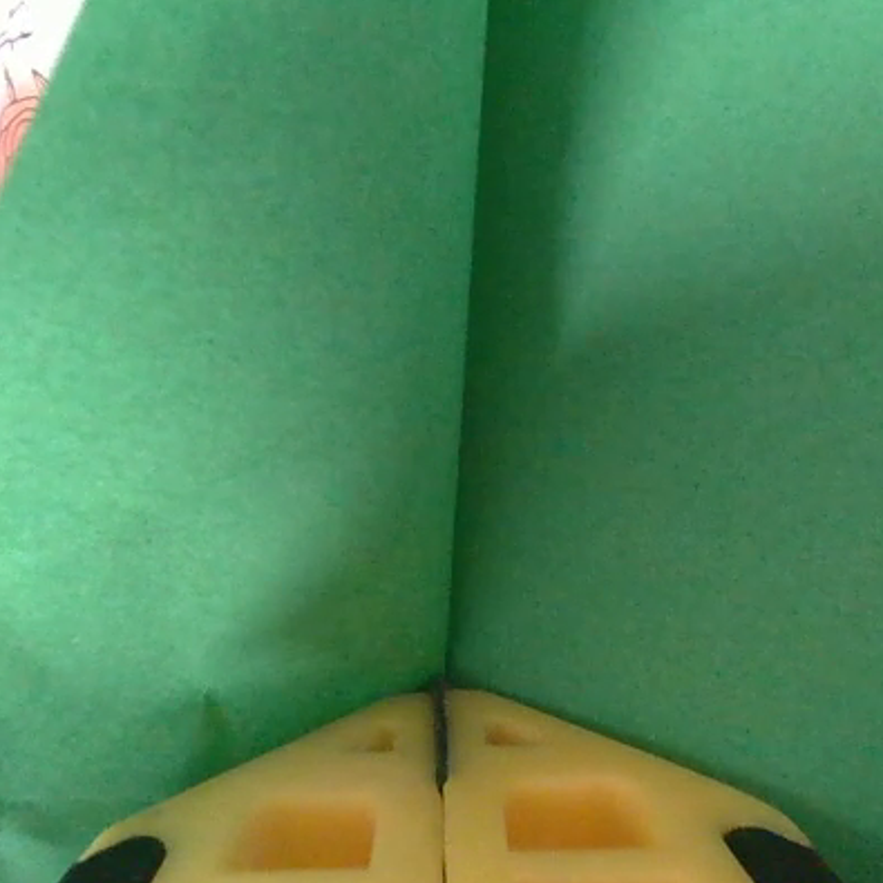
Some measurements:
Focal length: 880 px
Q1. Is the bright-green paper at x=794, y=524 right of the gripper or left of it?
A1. right

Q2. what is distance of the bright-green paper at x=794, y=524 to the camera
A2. 2.5 inches

